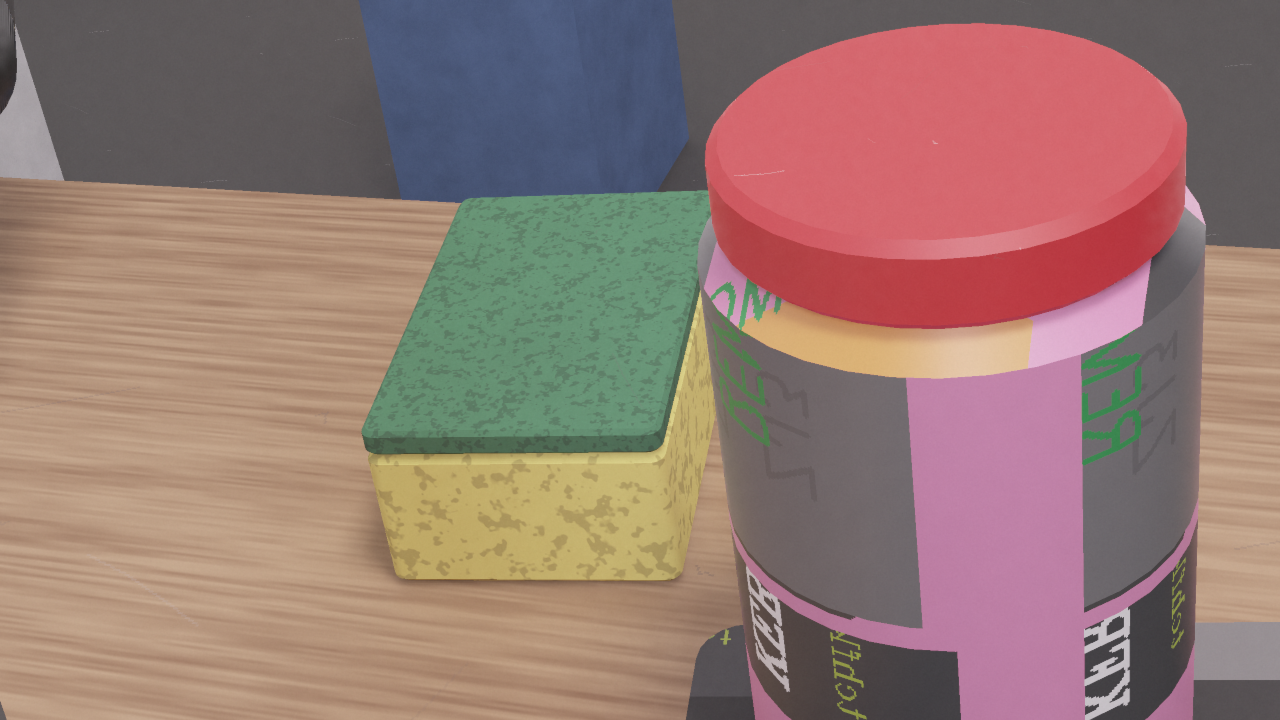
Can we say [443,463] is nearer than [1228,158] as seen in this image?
Yes

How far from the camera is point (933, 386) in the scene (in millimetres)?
305

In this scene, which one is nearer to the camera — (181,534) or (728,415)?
(728,415)

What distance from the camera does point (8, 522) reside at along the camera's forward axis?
49.9cm

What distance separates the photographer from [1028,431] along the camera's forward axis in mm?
310

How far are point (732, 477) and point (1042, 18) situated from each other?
2.207m

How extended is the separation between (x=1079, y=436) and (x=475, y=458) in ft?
0.524

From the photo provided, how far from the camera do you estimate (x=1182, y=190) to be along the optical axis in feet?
1.041

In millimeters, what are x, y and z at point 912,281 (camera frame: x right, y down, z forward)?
(38, -11, 300)

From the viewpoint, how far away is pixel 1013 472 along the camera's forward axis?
0.314m

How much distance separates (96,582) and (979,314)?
9.80 inches

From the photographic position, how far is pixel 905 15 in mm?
2521

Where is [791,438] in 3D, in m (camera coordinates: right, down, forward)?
(0.023, 0.012, 0.324)

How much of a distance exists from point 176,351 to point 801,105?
0.264 meters

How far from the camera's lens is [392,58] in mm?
2066

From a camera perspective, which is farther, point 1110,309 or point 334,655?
point 334,655

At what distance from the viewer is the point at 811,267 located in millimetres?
306
